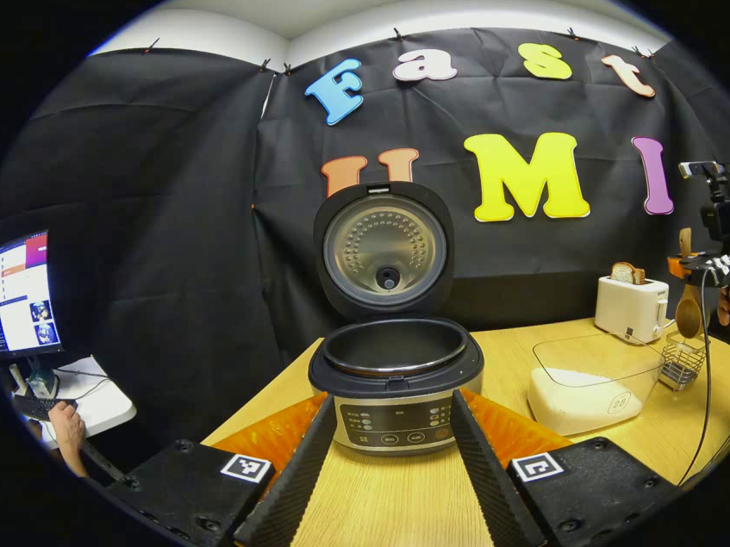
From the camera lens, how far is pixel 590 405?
0.198m

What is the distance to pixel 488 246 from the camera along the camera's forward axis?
690 mm

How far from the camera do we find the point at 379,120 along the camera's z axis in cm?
78.9

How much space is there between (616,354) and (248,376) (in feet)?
3.583

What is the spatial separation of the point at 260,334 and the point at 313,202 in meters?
0.551

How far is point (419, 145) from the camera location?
0.746 metres

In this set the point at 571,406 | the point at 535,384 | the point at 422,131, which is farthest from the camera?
the point at 422,131

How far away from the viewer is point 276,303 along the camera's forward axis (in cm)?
93.3

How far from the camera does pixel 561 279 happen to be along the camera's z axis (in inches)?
24.47

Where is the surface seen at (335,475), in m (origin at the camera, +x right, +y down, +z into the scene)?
(-0.045, 0.265, 0.236)

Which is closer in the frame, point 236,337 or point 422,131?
point 422,131

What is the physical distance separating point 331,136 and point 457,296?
750 mm

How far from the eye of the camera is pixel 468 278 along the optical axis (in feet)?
2.341

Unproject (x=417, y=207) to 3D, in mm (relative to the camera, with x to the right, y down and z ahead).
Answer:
(75, -111, 382)

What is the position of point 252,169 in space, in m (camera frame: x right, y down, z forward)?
(-0.441, -0.450, 0.918)

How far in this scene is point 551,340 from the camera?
55.5 cm

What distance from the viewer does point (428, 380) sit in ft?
0.776

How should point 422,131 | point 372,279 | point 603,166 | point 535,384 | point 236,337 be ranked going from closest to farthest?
point 535,384
point 372,279
point 603,166
point 422,131
point 236,337

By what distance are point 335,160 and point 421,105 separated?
359mm

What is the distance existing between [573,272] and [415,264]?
1.724 feet

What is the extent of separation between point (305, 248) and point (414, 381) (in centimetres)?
70.8

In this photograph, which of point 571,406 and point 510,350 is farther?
point 510,350
